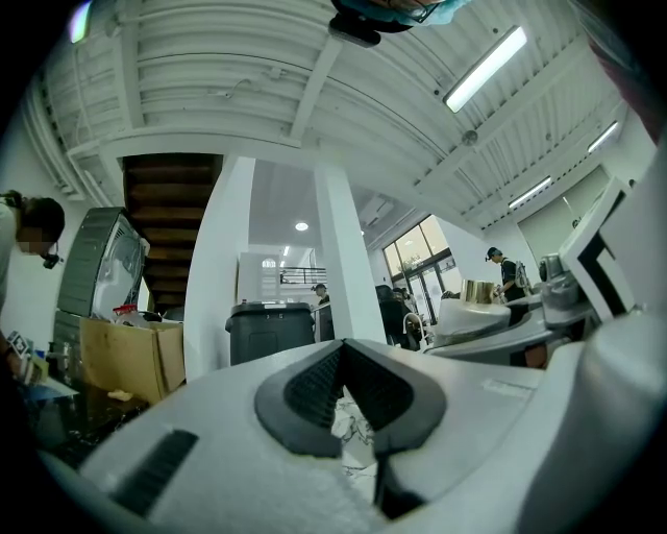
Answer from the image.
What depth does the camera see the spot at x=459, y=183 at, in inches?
81.6in
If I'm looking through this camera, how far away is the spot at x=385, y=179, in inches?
70.5in
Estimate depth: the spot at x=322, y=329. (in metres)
1.305m
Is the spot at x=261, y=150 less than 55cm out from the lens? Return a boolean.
false
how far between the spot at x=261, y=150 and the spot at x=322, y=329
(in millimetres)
1684mm
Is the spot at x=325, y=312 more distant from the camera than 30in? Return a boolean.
true
